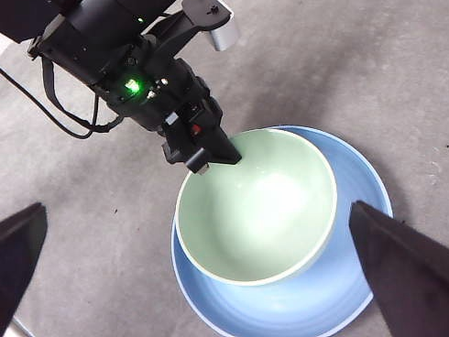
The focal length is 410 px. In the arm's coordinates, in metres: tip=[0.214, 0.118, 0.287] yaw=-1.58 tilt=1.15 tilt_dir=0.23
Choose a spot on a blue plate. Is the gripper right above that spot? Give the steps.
Blue plate: pixel (312, 304)
Going straight down, the gripper lands: below the image
Gap right in the image ≈ -0.025 m
Gap up in the image ≈ 0.048 m
Image right, in the arm's axes = (cos(yaw), sin(yaw)) = (cos(-1.58), sin(-1.58)) = (-0.009, -1.000)
Image up, in the arm's axes = (-sin(yaw), cos(yaw)) = (1.000, -0.009)
Move = gap right × image right + gap up × image up = -0.025 × (-0.009, -1.000) + 0.048 × (1.000, -0.009) = (0.048, 0.025) m
Goal = tip + move = (0.214, 0.118) + (0.048, 0.025) = (0.262, 0.143) m
Length of the move = √(0.048² + 0.025²) = 0.054 m
Lined up (within 0.02 m)? 0.054 ≥ 0.02, so no
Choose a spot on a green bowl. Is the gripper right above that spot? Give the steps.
Green bowl: pixel (255, 218)
Going straight down, the gripper lands: below the image
Gap right in the image ≈ -0.058 m
Gap up in the image ≈ 0.119 m
Image right, in the arm's axes = (cos(yaw), sin(yaw)) = (cos(-1.58), sin(-1.58)) = (-0.009, -1.000)
Image up, in the arm's axes = (-sin(yaw), cos(yaw)) = (1.000, -0.009)
Move = gap right × image right + gap up × image up = -0.058 × (-0.009, -1.000) + 0.119 × (1.000, -0.009) = (0.120, 0.057) m
Goal = tip + move = (0.214, 0.118) + (0.120, 0.057) = (0.334, 0.175) m
Length of the move = √(0.120² + 0.057²) = 0.133 m
Lined up (within 0.02 m)? 0.133 ≥ 0.02, so no
